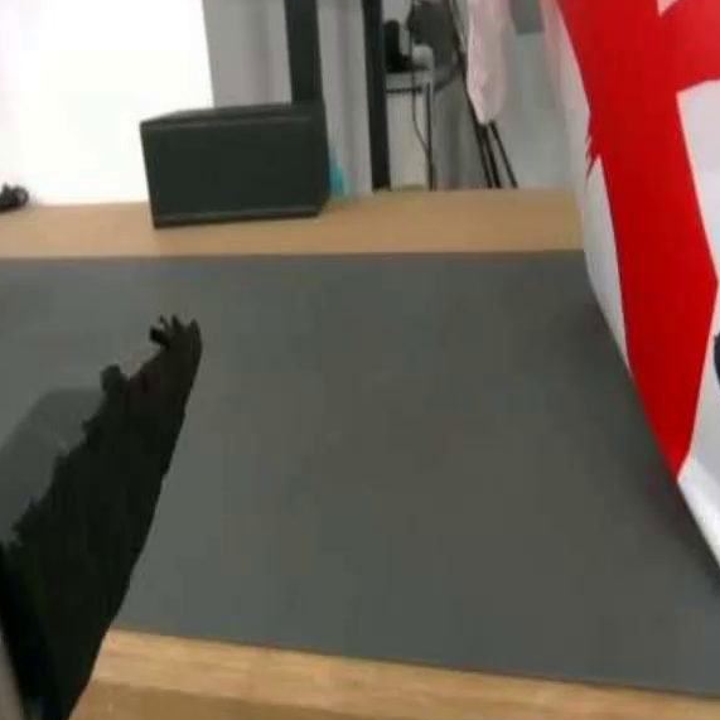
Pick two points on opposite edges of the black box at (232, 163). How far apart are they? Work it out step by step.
Actual span ≈ 21.3 cm
Edge pixels: (146, 170), (327, 157)
Apparent span = √((327 − 146)² + (170 − 157)²) = 181 px
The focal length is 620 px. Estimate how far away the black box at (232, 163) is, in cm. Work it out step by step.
Depth = focal length × actual span ÷ apparent span = 620 × 21.3 ÷ 181 = 73.0 cm
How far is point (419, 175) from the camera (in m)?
1.98
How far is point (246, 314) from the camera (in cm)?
48.4
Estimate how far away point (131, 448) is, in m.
0.10
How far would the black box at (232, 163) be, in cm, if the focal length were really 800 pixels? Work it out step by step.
Depth = focal length × actual span ÷ apparent span = 800 × 21.3 ÷ 181 = 94.1 cm
